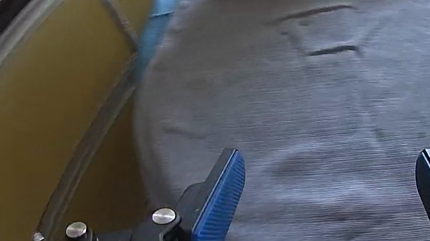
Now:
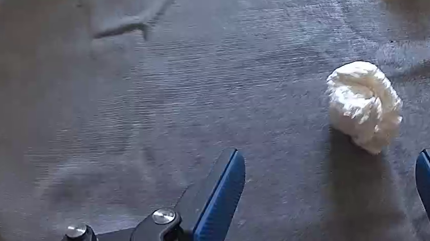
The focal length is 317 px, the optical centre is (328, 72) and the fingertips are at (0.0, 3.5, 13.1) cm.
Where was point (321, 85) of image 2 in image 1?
out of view
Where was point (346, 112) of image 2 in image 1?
out of view
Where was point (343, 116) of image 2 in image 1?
out of view
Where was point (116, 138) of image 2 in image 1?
[345, 124]
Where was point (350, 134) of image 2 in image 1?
out of view
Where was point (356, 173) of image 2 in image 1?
out of view
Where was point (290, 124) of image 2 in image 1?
out of view
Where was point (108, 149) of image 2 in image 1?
[338, 132]
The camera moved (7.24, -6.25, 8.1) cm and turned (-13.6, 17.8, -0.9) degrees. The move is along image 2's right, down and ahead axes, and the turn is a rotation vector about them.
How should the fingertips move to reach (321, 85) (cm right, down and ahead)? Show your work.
Match in image 1: out of view, so can't triangulate
Depth ≈ 21.0 cm
Right of the camera = (x − centre x) × depth / focal length = (321 − 328) × 21.0 / 317 = -0.5 cm
Down from the camera = (y − centre y) × depth / focal length = (85 − 72) × 21.0 / 317 = 0.9 cm
From the fingertips = (right, down, depth) − fingertips = (-0.5, 0.9, 21.0) − (0.0, 3.5, 13.1) = (-0.5, -2.6, 7.9) cm
Would the fingertips close on that exact spot? no
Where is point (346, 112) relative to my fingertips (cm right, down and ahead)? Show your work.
Match in image 1: out of view, so can't triangulate
Depth ≈ 16.7 cm
Right of the camera = (x − centre x) × depth / focal length = (346 − 328) × 16.7 / 317 = 0.9 cm
Down from the camera = (y − centre y) × depth / focal length = (112 − 72) × 16.7 / 317 = 2.1 cm
From the fingertips = (right, down, depth) − fingertips = (0.9, 2.1, 16.7) − (0.0, 3.5, 13.1) = (0.9, -1.4, 3.6) cm
Would the fingertips close on that exact spot? no
